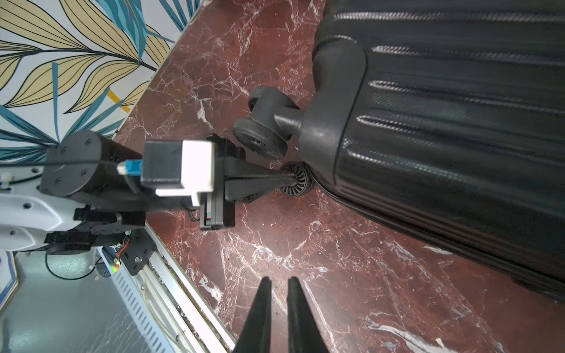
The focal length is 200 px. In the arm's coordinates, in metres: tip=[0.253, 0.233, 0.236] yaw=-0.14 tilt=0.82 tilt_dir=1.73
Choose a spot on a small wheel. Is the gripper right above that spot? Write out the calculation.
Small wheel: pixel (301, 188)
Going straight down, the gripper lands at: (323, 256)
Gap right in the picture ~ -0.029 m
Gap up in the picture ~ 0.098 m
Picture right, in the arm's axes = (cos(yaw), sin(yaw)) = (cos(-0.14), sin(-0.14)) = (0.990, -0.140)
Picture up, in the arm's axes = (-sin(yaw), cos(yaw)) = (0.140, 0.990)
Move = gap right * picture right + gap up * picture up = -0.029 * (0.990, -0.140) + 0.098 * (0.140, 0.990) = (-0.015, 0.101) m
Target = tip + move = (0.253, 0.233) + (-0.015, 0.101) = (0.238, 0.334) m
Length of the move = sqrt((-0.015)**2 + 0.101**2) = 0.102 m
Lined up (within 0.02 m)? 0.102 >= 0.02, so no
